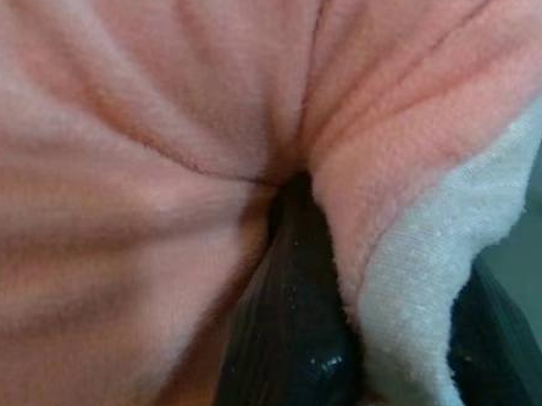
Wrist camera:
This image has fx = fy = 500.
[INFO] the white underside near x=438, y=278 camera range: 2.3 inches.
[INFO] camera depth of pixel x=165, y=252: 3.3 inches.
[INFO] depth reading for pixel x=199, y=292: 3.4 inches.
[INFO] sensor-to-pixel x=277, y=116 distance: 3.2 inches.
